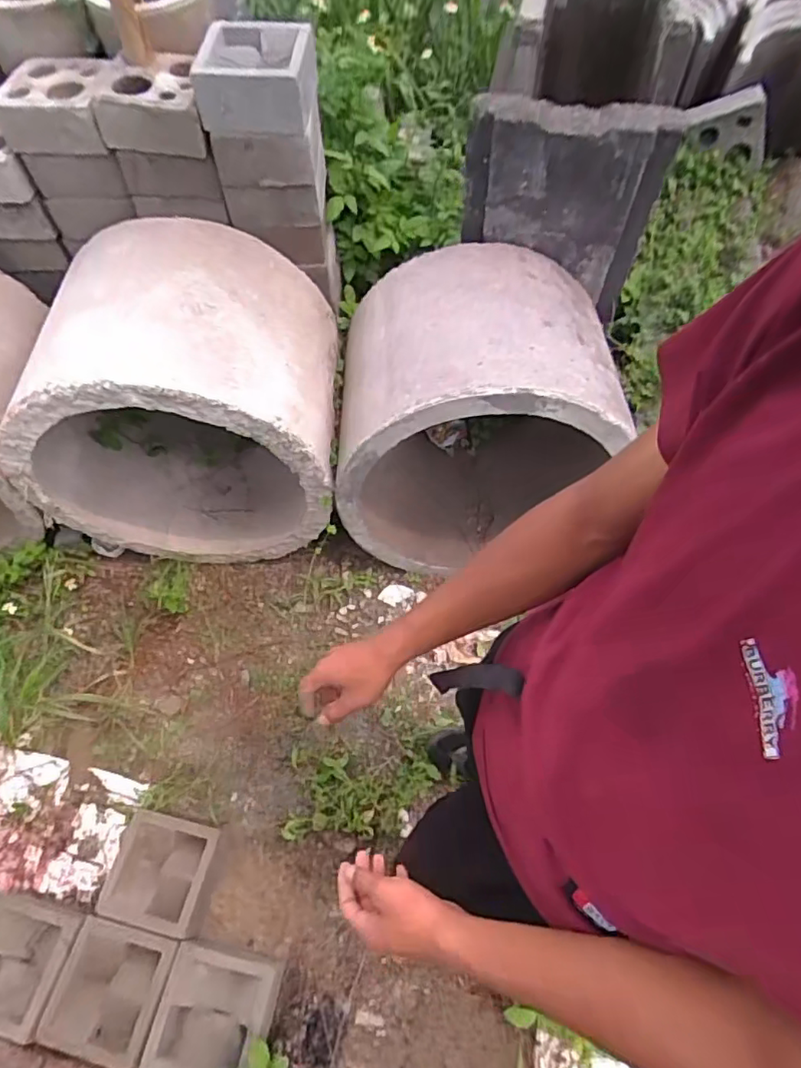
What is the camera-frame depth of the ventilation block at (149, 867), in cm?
125.8
